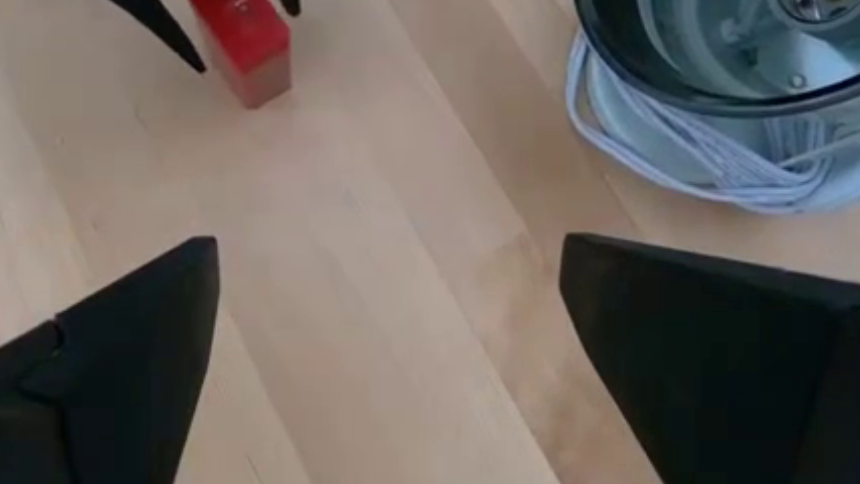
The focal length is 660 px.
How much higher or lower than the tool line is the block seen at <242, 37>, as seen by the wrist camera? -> 0.006 m up
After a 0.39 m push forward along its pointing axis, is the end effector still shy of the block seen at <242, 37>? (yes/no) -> no
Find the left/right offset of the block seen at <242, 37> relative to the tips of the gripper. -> 0.052 m left
